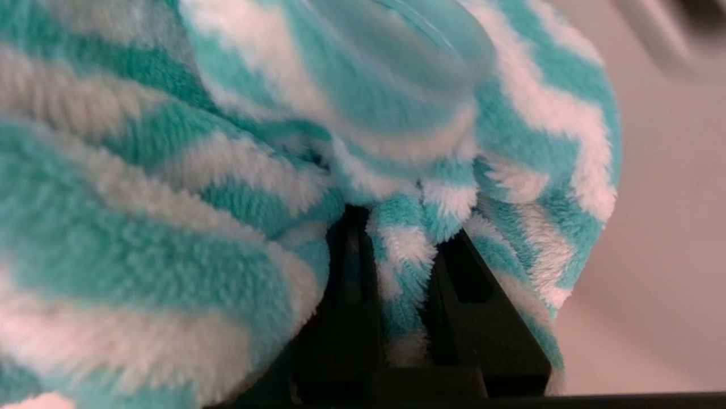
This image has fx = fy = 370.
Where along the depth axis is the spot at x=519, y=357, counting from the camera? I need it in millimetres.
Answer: 71
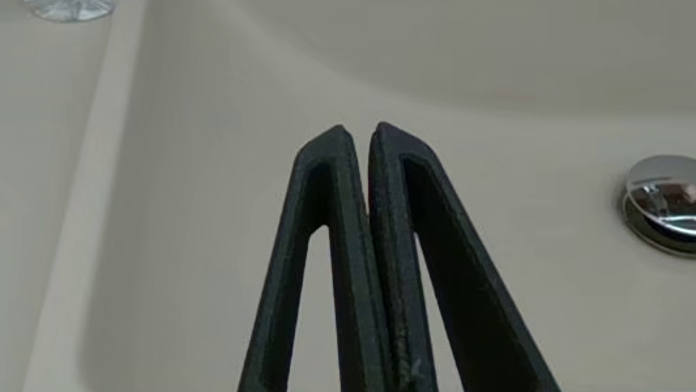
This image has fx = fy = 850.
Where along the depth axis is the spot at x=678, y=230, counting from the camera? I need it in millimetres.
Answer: 454
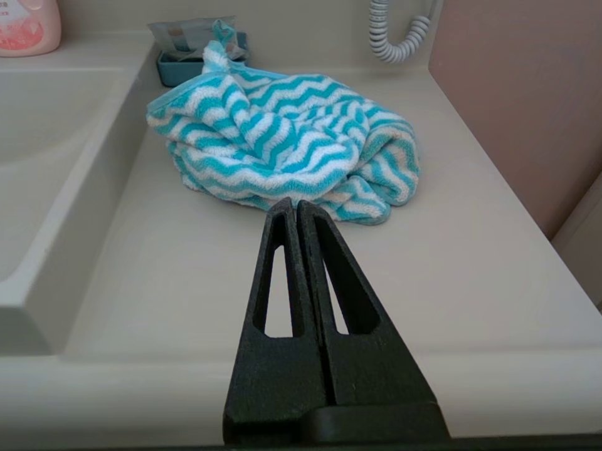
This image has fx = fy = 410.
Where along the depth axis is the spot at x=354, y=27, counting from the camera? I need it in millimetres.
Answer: 508
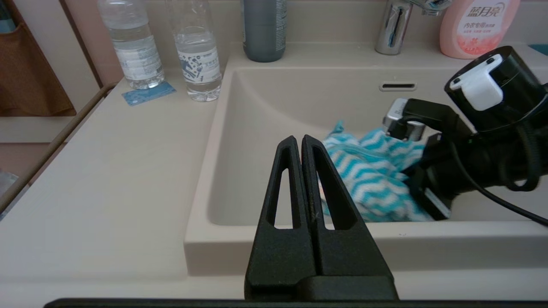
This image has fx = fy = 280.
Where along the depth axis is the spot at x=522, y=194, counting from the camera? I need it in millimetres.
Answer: 398
